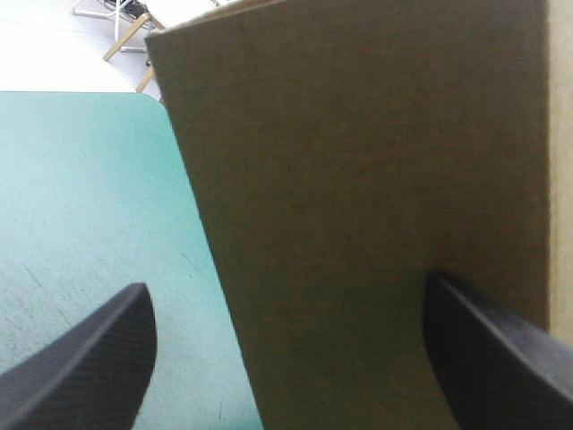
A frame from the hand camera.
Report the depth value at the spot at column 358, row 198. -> 11.7 cm.
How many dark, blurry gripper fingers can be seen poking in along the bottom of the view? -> Two dark gripper fingers are visible, one at each side.
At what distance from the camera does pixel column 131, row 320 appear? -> 10.2 cm.
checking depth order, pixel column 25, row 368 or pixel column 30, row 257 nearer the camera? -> Pixel column 25, row 368.
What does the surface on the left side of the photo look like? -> It is a flat, pale green-blue surface, like a tabletop or mat.
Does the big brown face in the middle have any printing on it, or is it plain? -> It looks plain brown, with no printing visible.
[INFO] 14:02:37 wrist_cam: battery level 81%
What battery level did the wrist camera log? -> 81%
